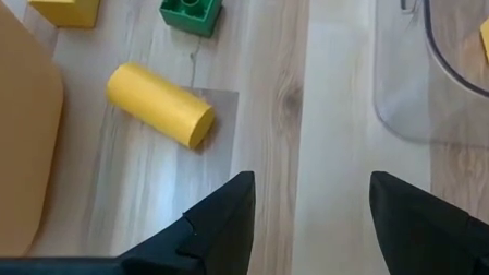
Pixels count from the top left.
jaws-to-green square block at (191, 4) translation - 2.7 inches left, then 2.1 inches up, then 6.0 inches forward
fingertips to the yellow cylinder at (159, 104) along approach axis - 4.2 inches
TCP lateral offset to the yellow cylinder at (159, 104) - 3.2 inches left
